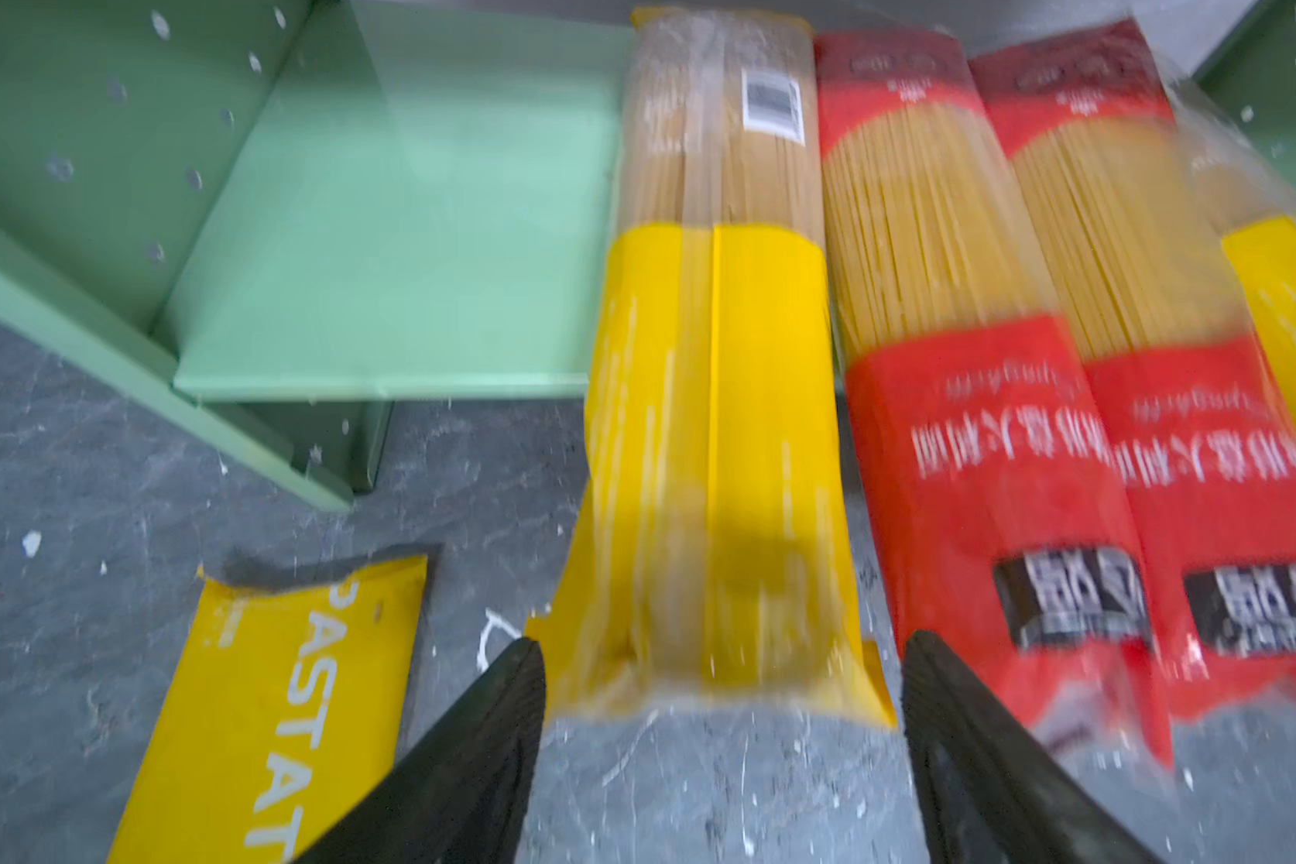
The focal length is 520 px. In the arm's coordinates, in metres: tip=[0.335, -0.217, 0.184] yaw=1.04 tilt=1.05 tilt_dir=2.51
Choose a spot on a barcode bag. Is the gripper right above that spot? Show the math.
Barcode bag: pixel (1265, 604)
Spot straight below the gripper: (713, 682)
Error right in the picture: about 0.142 m
Error up in the picture: about 0.017 m
Picture right, in the arm's axes = (cos(yaw), sin(yaw)) = (cos(1.04), sin(1.04)) = (0.506, 0.862)
Picture up, in the arm's axes = (-sin(yaw), cos(yaw)) = (-0.862, 0.506)
Move = error right * picture right + error up * picture up = 0.142 * (0.506, 0.862) + 0.017 * (-0.862, 0.506) = (0.057, 0.131) m
Goal = tip + move = (0.335, -0.217) + (0.057, 0.131) = (0.392, -0.086) m
Distance to move = sqrt(0.057^2 + 0.131^2) = 0.143 m
Lined up (within 0.02 m)? 0.143 >= 0.02, so no
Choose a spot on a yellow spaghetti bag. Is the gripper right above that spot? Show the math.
Yellow spaghetti bag: pixel (703, 607)
Spot straight below the gripper: (713, 682)
Error right in the picture: about -0.002 m
Error up in the picture: about 0.013 m
Picture right, in the arm's axes = (cos(yaw), sin(yaw)) = (cos(1.04), sin(1.04)) = (0.506, 0.862)
Picture up, in the arm's axes = (-sin(yaw), cos(yaw)) = (-0.862, 0.506)
Move = error right * picture right + error up * picture up = -0.002 * (0.506, 0.862) + 0.013 * (-0.862, 0.506) = (-0.012, 0.005) m
Goal = tip + move = (0.335, -0.217) + (-0.012, 0.005) = (0.323, -0.212) m
Distance to move = sqrt((-0.012)^2 + 0.005^2) = 0.013 m
Lined up (within 0.02 m)? 0.013 < 0.02, so yes
